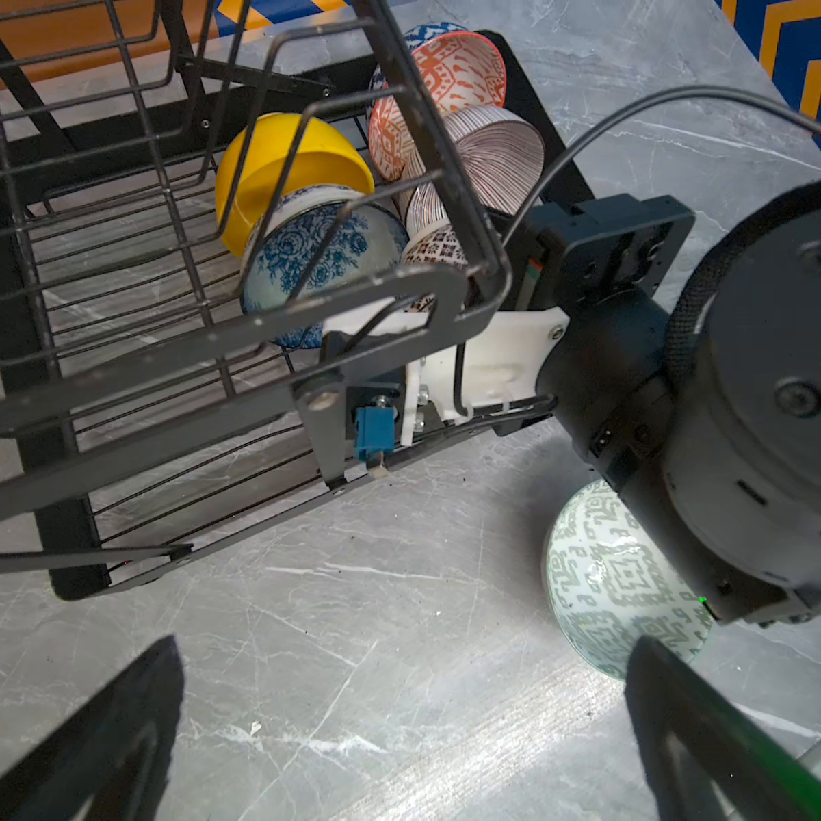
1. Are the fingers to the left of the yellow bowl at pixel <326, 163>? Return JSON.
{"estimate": false}
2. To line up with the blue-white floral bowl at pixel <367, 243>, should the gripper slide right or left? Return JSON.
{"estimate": "left"}
